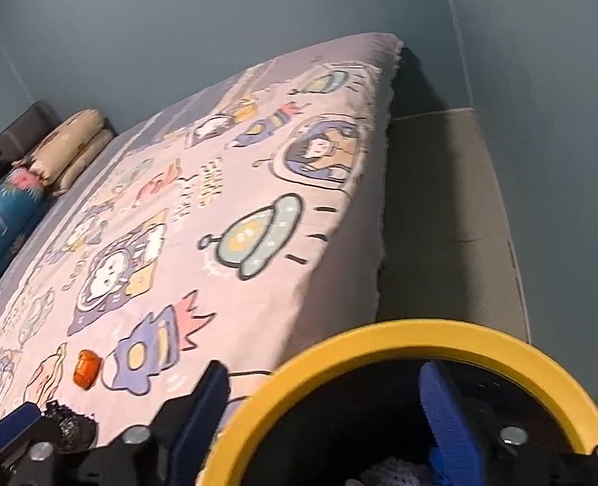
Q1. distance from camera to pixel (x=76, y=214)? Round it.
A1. approximately 112 centimetres

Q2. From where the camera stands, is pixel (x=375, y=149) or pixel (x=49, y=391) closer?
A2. pixel (x=49, y=391)

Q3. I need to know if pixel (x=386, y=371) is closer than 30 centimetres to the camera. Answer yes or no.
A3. yes

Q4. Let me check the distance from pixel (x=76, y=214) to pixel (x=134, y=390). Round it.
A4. approximately 101 centimetres

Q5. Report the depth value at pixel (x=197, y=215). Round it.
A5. approximately 63 centimetres

